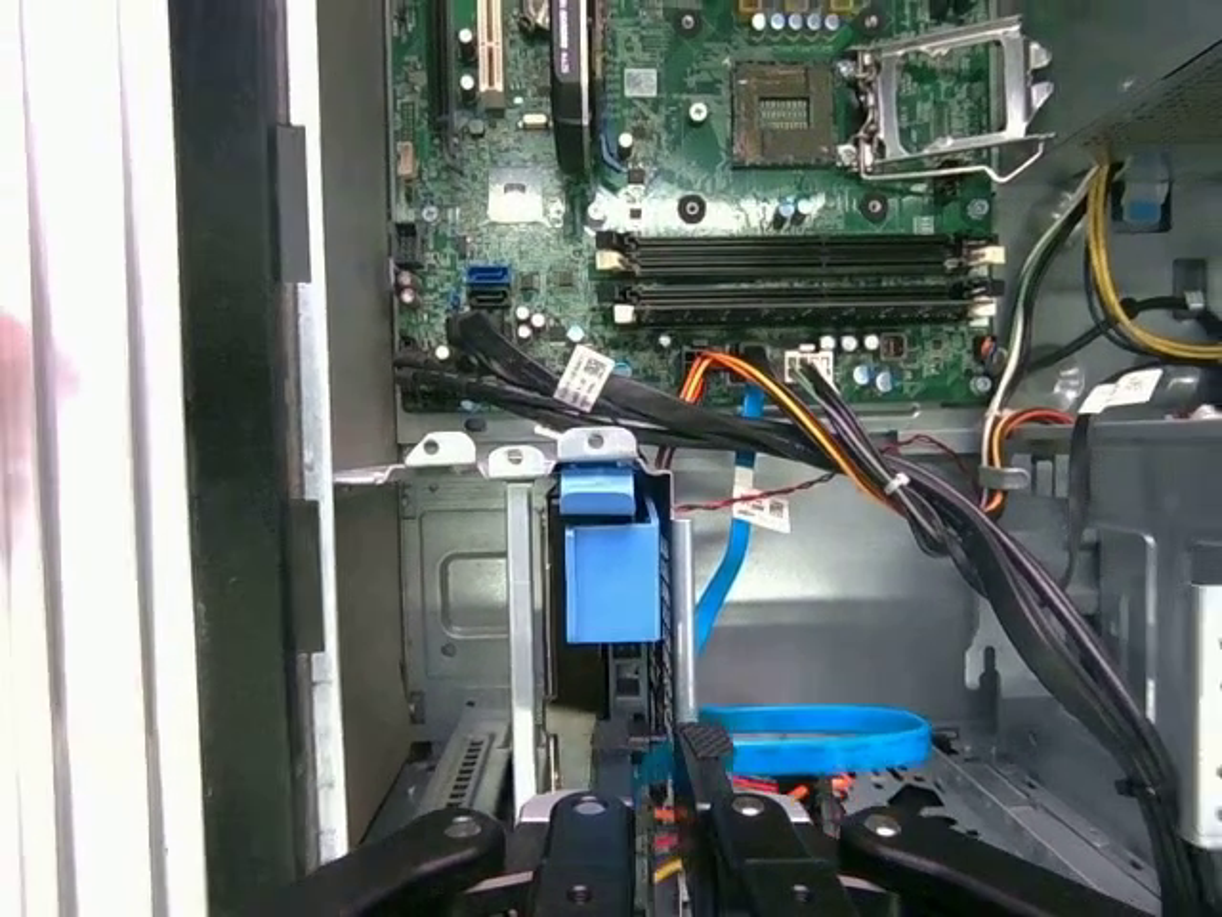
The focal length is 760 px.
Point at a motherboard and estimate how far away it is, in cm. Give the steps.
Location: (625, 180)
Endpoints: (392, 202), (991, 202)
Size in pixels = 991 - 392 = 599 px
True size ≈ 24.2 cm
Distance = focal length × true size / size in pixels = 760 × 24.2 / 599 = 30.7 cm
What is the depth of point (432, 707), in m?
0.32
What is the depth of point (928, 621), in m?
0.33
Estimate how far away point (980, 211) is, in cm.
30.6
